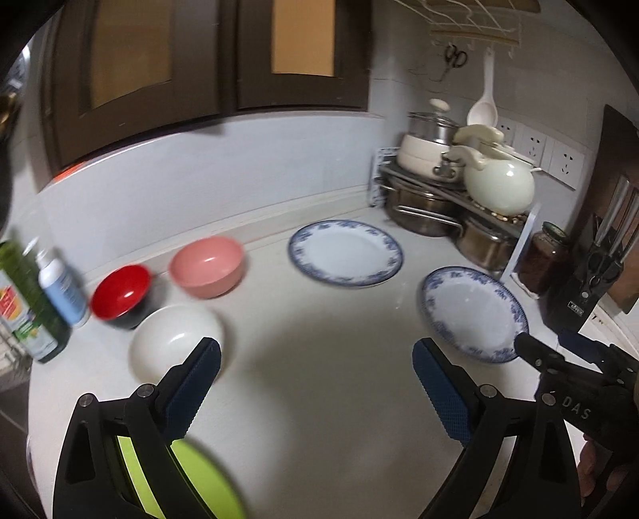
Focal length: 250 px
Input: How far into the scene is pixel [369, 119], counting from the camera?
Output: Looking through the camera, pixel [369, 119] is about 47.7 cm away.
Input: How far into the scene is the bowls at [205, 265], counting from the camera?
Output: Looking through the camera, the bowls at [205, 265] is about 38.7 cm away.
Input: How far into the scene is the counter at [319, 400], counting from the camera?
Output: Looking through the camera, the counter at [319, 400] is about 24.2 cm away.
